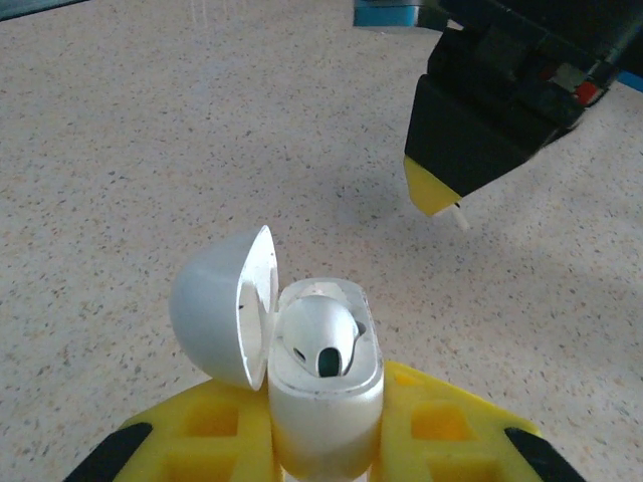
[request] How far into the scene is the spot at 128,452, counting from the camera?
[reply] approx. 55 millimeters
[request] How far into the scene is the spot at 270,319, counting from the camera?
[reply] approx. 79 millimeters
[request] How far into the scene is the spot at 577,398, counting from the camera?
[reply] approx. 220 millimeters
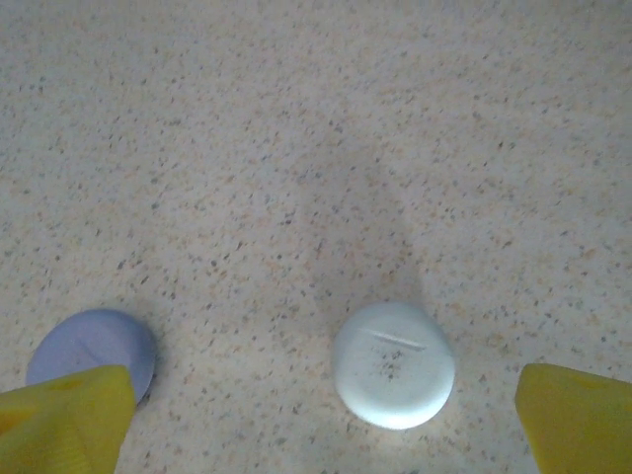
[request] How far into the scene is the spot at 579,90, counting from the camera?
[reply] approx. 241 millimeters
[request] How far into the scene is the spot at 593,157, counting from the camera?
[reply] approx. 216 millimeters
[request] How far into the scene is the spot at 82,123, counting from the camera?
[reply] approx. 242 millimeters
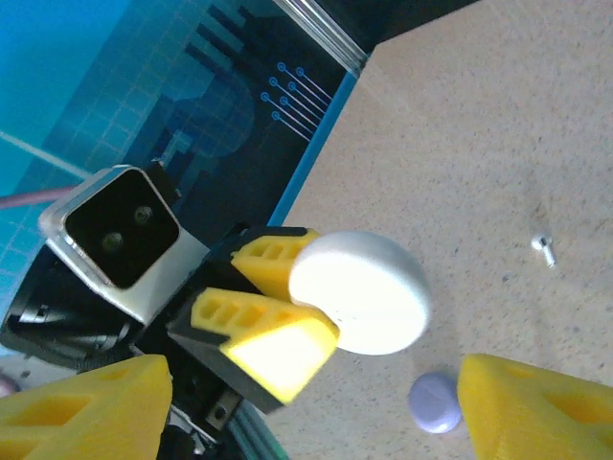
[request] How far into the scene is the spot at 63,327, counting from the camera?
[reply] approx. 195 millimeters
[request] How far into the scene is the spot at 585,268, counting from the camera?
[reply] approx. 298 millimeters
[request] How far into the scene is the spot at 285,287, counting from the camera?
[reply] approx. 161 millimeters
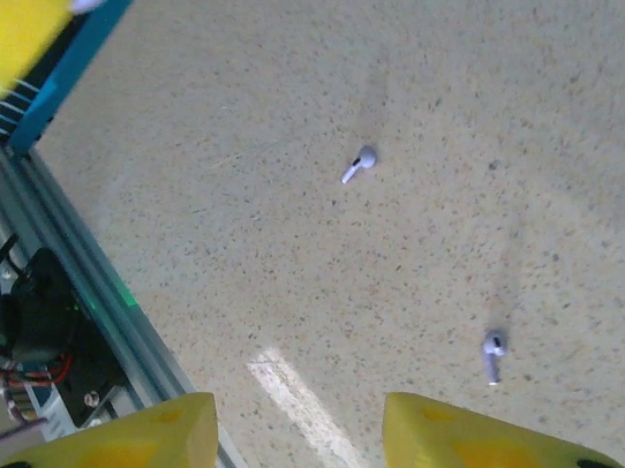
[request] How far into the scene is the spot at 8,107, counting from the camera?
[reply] approx. 584 millimeters
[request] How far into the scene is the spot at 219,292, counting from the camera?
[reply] approx. 381 millimeters
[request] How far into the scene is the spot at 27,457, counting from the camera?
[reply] approx. 62 millimeters
